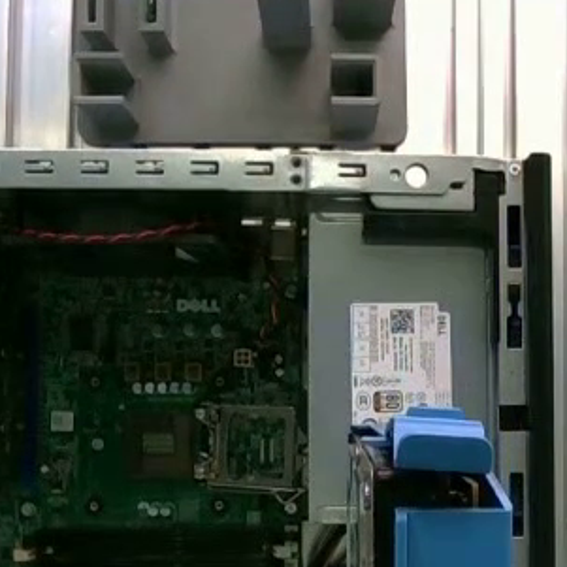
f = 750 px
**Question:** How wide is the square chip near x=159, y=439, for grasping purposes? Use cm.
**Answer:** 4.1 cm

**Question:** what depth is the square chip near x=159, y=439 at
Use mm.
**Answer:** 447 mm

